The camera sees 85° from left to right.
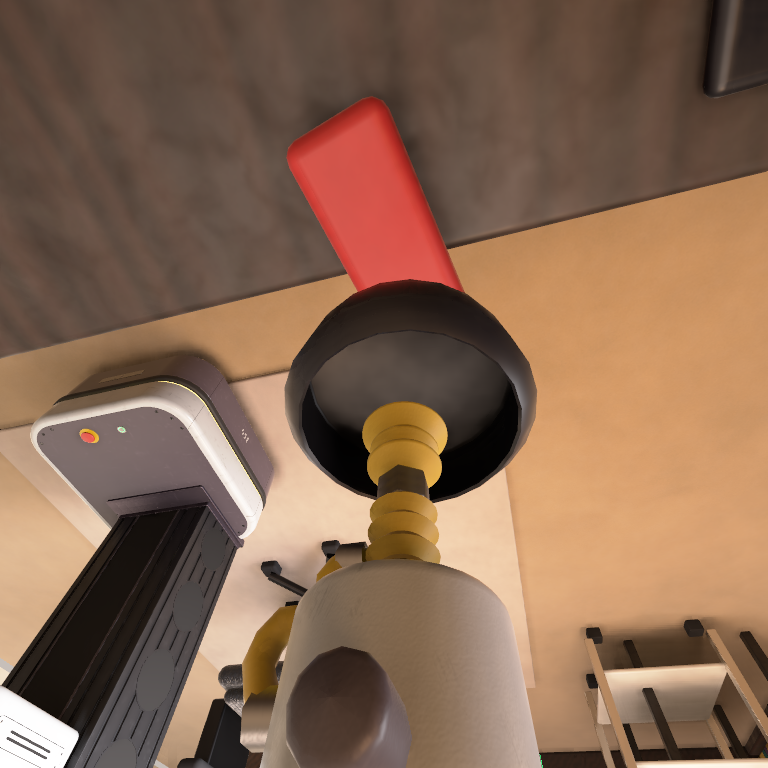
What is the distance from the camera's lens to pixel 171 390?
1054 mm

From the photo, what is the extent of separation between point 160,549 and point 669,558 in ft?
5.938

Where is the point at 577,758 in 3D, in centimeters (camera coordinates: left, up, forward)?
(-127.2, -246.1, 274.6)

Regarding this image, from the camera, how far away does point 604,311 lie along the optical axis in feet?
3.603

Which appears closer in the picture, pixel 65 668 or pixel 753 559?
pixel 65 668

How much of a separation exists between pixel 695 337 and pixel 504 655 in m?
1.356

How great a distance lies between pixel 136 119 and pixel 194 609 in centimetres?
114.0

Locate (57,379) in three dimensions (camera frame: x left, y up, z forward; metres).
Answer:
(1.017, 0.014, 1.301)

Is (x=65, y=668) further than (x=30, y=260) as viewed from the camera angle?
Yes

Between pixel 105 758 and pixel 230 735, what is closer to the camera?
pixel 105 758

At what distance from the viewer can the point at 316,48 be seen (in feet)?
0.747

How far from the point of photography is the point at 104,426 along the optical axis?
3.492ft

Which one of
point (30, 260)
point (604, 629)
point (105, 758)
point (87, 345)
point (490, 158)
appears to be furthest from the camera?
point (604, 629)

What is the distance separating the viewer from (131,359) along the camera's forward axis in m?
1.248

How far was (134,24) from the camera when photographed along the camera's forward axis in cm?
22.6

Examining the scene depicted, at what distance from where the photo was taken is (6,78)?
242mm

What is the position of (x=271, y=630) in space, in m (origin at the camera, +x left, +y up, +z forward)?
(0.022, -0.048, 0.081)

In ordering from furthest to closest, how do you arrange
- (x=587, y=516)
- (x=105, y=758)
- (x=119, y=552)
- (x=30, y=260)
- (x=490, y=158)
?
(x=587, y=516) > (x=119, y=552) > (x=105, y=758) > (x=30, y=260) > (x=490, y=158)

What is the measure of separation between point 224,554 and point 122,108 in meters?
1.217

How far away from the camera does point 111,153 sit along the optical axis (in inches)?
10.26

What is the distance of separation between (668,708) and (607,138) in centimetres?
262.5

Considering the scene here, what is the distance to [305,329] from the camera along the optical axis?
1.167m

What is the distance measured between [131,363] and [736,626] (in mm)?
2690
